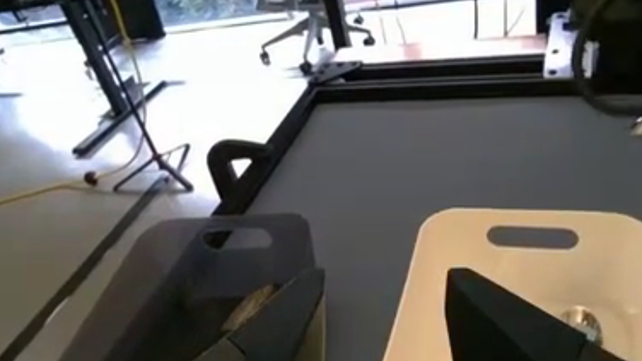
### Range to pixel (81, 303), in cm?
178 cm

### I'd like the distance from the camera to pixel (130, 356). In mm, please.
397 mm

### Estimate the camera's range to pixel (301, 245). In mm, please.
400 mm

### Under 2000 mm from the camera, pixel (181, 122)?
nope

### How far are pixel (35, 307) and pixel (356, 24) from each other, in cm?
190 cm

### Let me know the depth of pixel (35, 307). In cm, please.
182 cm

